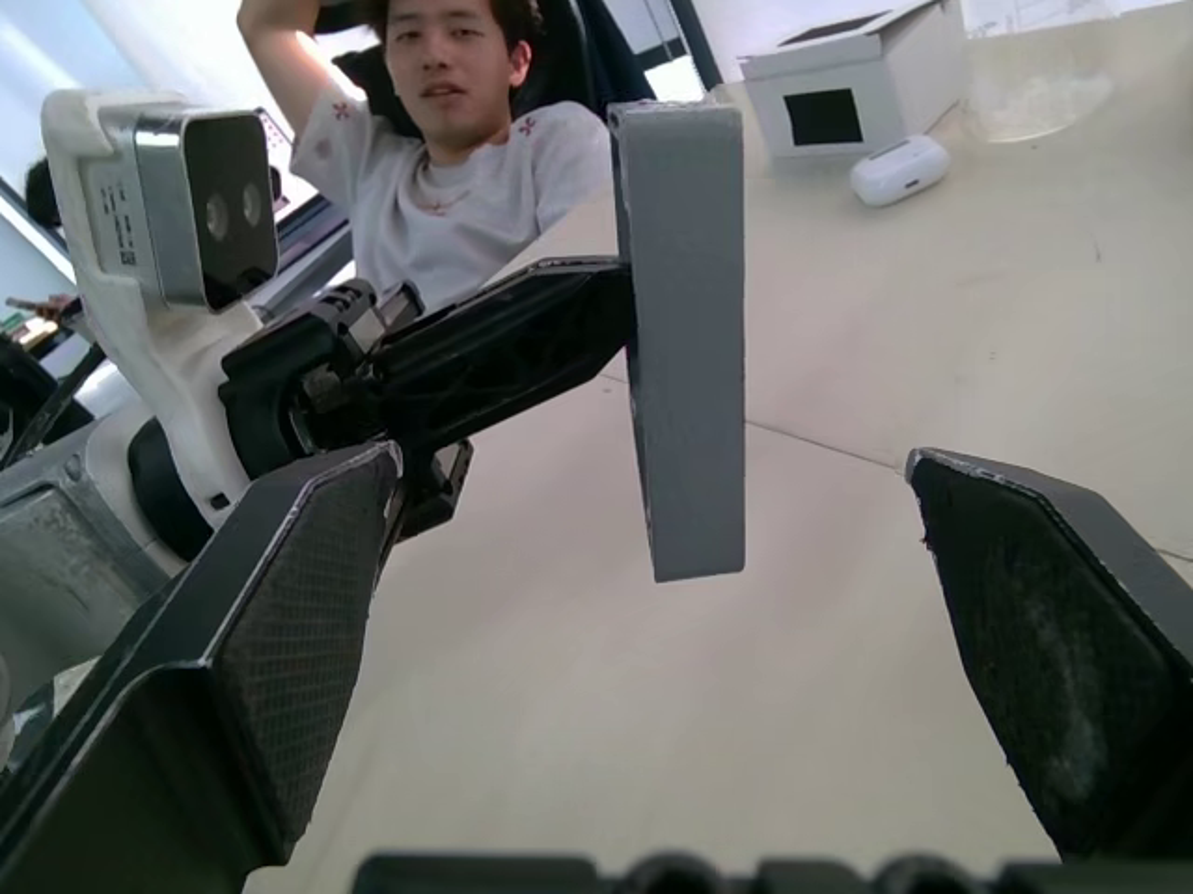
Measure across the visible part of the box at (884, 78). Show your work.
Real size: about 14.9 cm
Edge pixels: (757, 112), (964, 58)
Size in pixels = sqrt((964 - 757)^2 + (112 - 58)^2) = 214 px
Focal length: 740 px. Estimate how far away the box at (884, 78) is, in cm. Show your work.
Distance from the camera = focal length * real size / size in pixels = 740 * 14.9 / 214 = 51.5 cm
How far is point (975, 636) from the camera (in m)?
0.086
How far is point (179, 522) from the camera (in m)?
0.172
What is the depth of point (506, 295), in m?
0.152
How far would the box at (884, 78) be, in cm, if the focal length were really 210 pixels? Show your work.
Distance from the camera = focal length * real size / size in pixels = 210 * 14.9 / 214 = 14.6 cm
